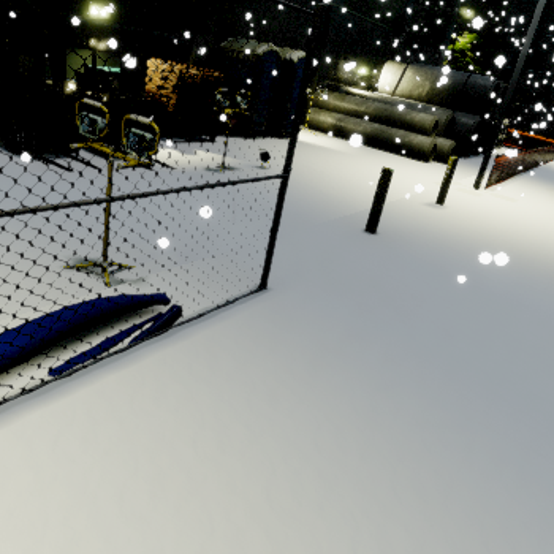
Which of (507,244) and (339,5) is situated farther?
(339,5)

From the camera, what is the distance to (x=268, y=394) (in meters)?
4.21

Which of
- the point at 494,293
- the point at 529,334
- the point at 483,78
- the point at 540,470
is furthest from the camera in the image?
the point at 483,78

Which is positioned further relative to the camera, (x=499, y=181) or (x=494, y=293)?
(x=499, y=181)

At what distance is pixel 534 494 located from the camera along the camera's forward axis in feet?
12.3

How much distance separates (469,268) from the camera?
838 centimetres

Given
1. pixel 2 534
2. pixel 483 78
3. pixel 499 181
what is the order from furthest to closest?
pixel 483 78
pixel 499 181
pixel 2 534

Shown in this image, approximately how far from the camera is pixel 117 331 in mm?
4635

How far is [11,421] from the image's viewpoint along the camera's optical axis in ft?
11.2

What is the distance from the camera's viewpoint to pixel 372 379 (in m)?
4.75

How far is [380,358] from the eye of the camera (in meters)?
5.12

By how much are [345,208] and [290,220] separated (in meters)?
2.14

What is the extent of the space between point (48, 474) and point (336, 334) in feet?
10.2

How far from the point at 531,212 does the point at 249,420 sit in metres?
12.8

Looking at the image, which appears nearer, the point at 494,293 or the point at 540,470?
the point at 540,470

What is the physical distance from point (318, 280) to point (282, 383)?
247 centimetres

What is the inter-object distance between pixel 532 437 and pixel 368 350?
5.43 feet

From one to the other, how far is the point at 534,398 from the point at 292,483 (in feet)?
9.62

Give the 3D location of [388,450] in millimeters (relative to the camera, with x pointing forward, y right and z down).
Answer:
(3884, 858, 1326)

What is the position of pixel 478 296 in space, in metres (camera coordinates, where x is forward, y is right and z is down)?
(7.27, 2.91, 0.28)

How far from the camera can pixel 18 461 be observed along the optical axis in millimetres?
3134

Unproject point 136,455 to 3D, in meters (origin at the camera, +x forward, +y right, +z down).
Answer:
(3.36, -0.92, 1.17)

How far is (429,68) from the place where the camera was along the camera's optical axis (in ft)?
82.0
